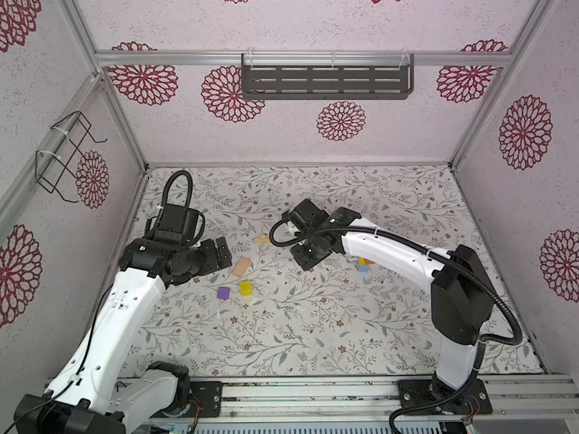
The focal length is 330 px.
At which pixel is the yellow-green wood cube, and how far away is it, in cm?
(246, 289), 92.4 cm
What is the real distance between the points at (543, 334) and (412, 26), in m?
0.893
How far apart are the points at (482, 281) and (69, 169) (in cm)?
88.8
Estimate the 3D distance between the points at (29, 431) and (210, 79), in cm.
89.9
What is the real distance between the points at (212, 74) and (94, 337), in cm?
79.9
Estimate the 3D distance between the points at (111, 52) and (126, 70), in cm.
6.0
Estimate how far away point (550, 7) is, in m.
0.834
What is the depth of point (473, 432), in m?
0.724
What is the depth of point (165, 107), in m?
1.088
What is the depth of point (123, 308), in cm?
45.8
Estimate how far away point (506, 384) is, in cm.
78.6
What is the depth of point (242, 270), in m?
0.964
